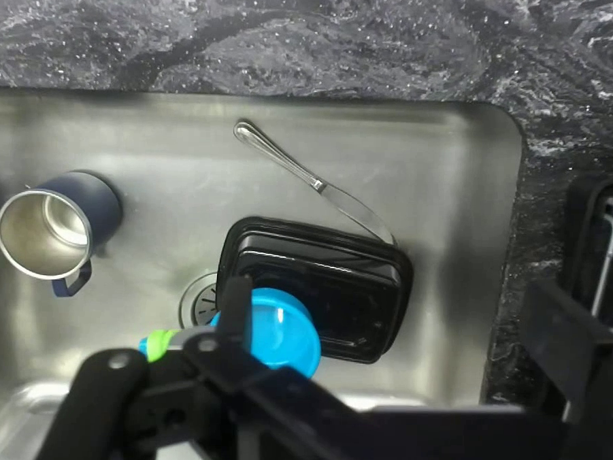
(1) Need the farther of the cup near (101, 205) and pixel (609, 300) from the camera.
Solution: The cup near (101, 205).
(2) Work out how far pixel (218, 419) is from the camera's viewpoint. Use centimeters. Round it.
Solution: About 12 centimeters.
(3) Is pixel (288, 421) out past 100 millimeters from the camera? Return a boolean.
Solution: False
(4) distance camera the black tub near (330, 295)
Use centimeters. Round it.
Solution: About 54 centimeters.
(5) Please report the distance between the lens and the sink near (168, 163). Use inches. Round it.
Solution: About 21 inches.
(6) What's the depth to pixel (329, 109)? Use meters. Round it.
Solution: About 0.52 meters.
